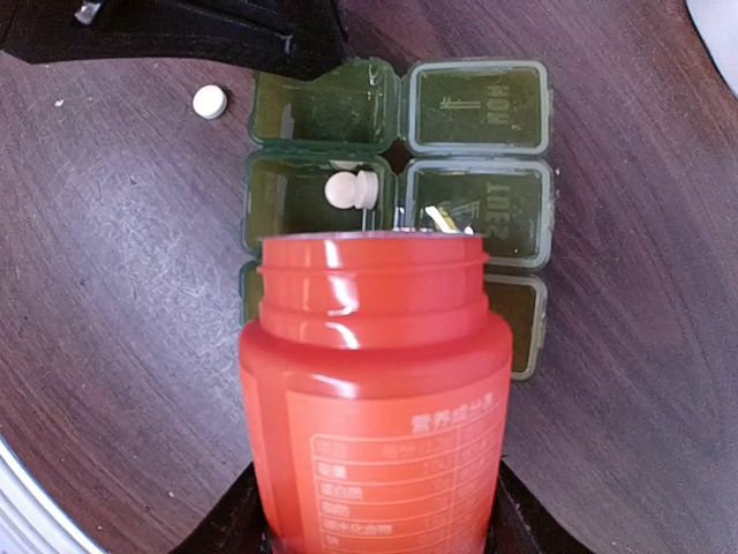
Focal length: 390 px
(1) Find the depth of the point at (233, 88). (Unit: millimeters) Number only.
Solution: 119
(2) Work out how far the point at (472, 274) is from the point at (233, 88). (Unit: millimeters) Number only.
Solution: 107
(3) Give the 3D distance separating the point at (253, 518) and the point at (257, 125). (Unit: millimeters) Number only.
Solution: 106
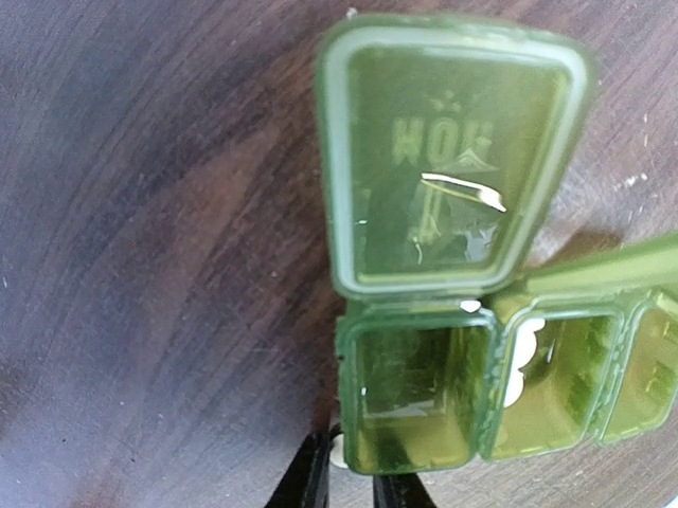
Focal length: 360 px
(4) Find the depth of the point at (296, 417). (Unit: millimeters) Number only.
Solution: 90
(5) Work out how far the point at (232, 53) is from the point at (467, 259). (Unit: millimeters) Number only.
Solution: 61
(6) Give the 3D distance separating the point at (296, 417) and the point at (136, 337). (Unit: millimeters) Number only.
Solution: 49
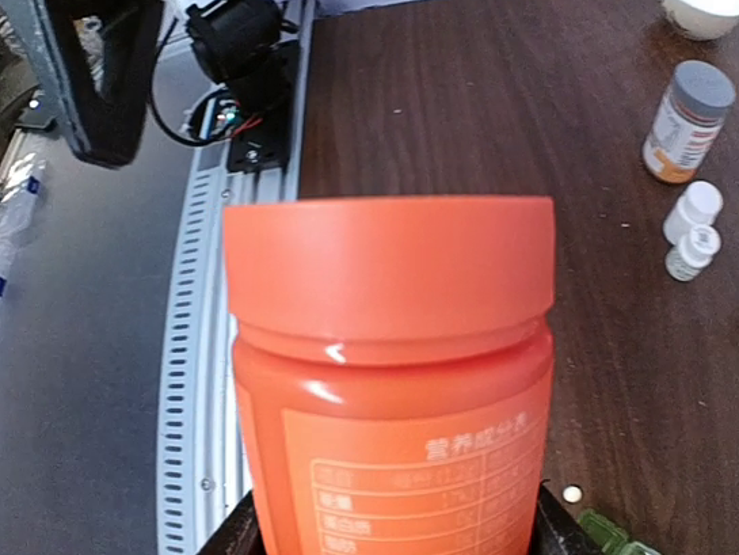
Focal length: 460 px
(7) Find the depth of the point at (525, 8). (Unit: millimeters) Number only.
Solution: 477
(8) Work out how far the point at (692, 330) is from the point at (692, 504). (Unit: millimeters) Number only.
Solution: 136
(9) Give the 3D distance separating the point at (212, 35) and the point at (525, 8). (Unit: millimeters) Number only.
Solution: 372
